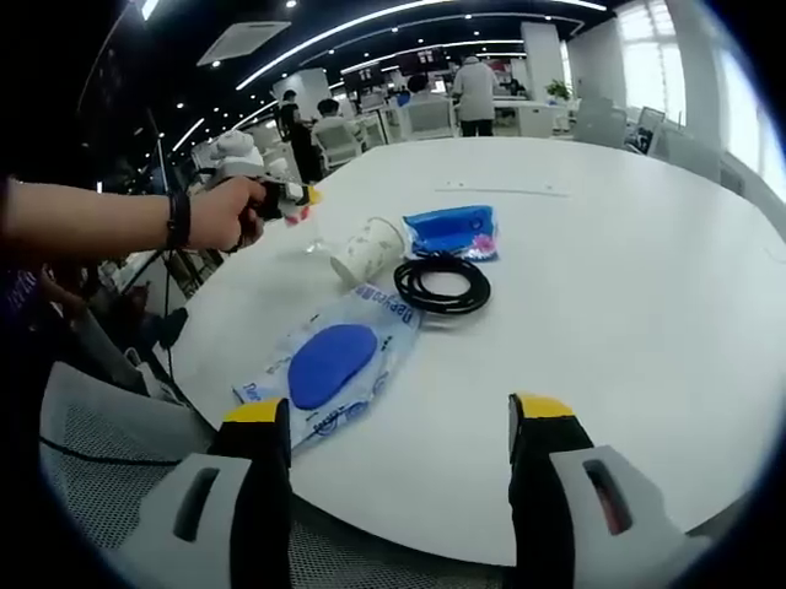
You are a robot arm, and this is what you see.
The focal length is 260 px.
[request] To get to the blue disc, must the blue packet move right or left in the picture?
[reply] left
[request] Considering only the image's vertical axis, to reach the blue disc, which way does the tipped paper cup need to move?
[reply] down
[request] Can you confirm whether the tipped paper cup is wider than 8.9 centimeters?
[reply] no
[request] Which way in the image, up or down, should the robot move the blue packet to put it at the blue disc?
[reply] down
